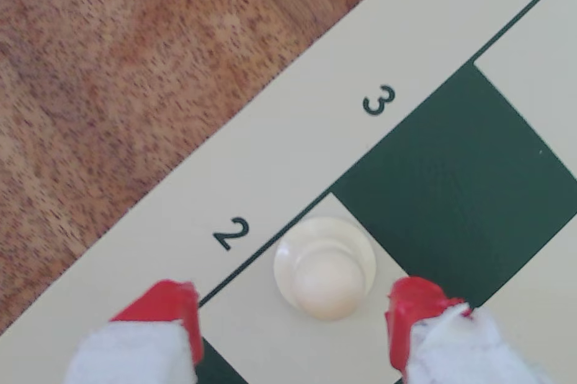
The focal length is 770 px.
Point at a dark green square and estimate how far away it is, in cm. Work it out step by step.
Location: (459, 187)
Opposite edges: (393, 257), (532, 130)
Apparent size = √((532 − 393)² + (257 − 130)²) = 188 px
True size ≈ 3.6 cm
Distance from the camera = focal length × true size / apparent size = 770 × 3.6 / 188 = 14.7 cm
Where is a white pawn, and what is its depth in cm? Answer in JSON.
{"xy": [323, 267], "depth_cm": 13.3}
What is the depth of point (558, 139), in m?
0.143
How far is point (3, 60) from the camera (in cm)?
14.3
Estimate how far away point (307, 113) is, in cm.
14.2
